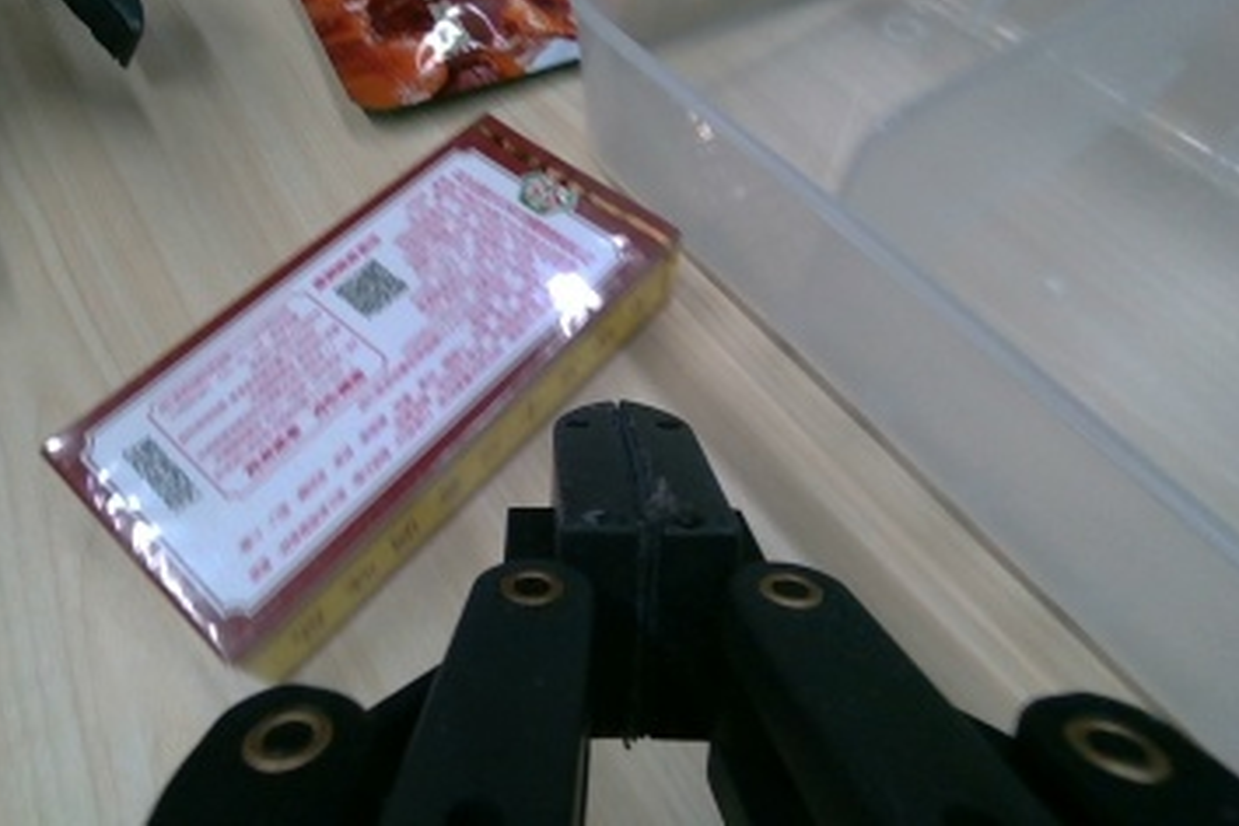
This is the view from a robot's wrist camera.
<question>Can you estimate how long the box is? Use a full sentence.</question>
<answer>The longest visible dimension of the box is 117 millimeters.</answer>
<question>What's the range from the camera to the box? Use a full sentence.</question>
<answer>The estimated depth of the box from the camera is 149 millimeters.</answer>
<question>Would you mind estimating how wide the box is? Use a full sentence.</question>
<answer>From the image, the width of the box is estimated at 62 millimeters.</answer>
